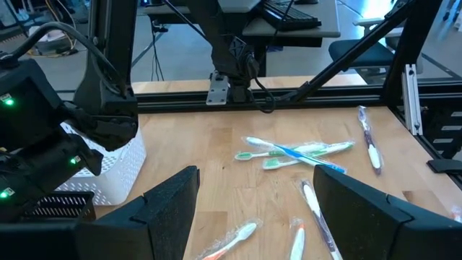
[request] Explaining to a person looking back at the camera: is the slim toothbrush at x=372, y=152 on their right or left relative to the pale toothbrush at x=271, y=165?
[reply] left
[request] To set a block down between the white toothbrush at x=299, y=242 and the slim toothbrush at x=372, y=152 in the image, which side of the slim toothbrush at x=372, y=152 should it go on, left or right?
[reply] left
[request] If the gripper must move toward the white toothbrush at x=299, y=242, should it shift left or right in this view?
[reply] right
